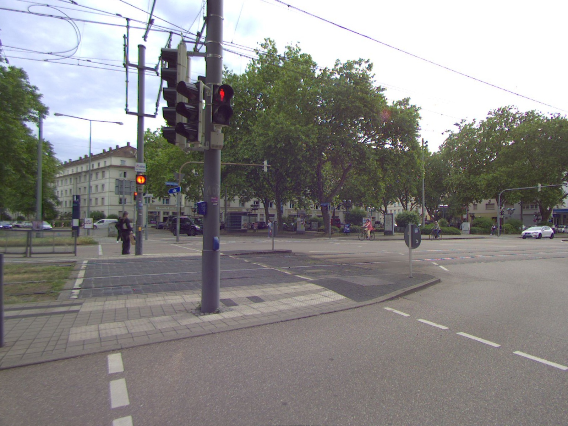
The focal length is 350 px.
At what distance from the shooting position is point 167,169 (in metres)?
52.2

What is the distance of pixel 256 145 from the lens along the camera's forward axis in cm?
3364

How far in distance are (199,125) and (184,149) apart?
1.51ft

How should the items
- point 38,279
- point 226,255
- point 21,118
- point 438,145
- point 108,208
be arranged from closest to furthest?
point 38,279 < point 226,255 < point 21,118 < point 438,145 < point 108,208

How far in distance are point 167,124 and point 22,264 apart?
29.2ft

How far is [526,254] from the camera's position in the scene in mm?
14283

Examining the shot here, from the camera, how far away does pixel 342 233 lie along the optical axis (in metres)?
39.1

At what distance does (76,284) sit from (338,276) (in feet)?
19.1

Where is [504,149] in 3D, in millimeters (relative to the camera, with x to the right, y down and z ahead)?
(37485, -10271, 57655)

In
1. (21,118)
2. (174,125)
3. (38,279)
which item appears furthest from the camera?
(21,118)

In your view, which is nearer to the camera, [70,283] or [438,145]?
[70,283]

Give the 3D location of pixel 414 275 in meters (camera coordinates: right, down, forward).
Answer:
(3.23, 1.49, 8.50)

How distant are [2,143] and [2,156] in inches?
44.0

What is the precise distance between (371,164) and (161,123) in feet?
92.4

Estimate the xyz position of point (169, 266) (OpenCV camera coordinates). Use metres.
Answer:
(-3.43, 1.55, 10.67)

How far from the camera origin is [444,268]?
1029 cm

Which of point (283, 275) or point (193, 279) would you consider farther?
point (283, 275)

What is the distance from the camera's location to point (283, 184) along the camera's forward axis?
49.5 meters

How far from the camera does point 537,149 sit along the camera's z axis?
56.4 m

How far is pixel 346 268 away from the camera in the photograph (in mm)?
10141

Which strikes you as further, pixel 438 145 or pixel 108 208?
pixel 108 208

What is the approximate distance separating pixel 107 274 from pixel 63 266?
9.65 feet

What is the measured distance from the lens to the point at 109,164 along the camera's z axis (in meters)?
82.2
